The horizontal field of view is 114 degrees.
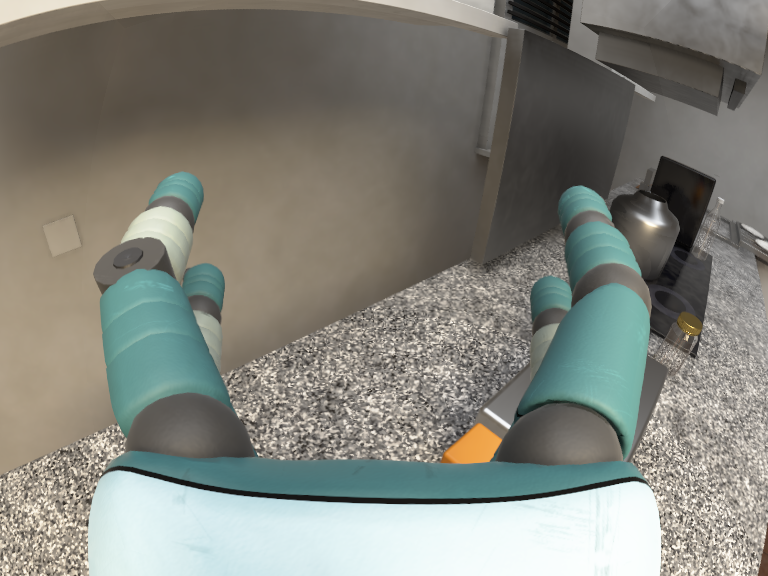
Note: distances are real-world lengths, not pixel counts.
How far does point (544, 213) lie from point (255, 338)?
3.852 feet

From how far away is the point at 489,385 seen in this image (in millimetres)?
635

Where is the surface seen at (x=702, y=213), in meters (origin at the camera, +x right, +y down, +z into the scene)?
(1.265, -0.296, 1.139)

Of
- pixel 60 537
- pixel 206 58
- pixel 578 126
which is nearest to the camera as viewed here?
pixel 60 537

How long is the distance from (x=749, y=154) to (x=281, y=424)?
326.8cm

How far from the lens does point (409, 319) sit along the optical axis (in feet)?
2.541

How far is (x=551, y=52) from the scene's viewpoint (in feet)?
2.388

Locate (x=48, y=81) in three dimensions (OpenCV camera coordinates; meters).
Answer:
(-0.830, -0.511, 0.592)

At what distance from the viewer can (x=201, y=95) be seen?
36.06 inches

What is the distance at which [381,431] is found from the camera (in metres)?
0.545

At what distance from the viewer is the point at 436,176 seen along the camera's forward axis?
5.917ft

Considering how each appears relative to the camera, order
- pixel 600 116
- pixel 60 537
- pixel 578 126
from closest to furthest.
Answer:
pixel 60 537
pixel 578 126
pixel 600 116

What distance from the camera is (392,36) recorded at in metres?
1.236

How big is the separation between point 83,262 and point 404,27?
138.2 cm

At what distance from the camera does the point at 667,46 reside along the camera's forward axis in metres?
0.527

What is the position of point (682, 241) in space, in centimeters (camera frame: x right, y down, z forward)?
(122.2, -19.0, 123.5)

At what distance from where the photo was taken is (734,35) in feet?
1.250

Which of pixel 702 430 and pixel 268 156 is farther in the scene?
pixel 268 156

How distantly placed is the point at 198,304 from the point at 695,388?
3.026 feet

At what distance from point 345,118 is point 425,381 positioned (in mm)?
1039

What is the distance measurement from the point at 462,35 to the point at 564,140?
878mm
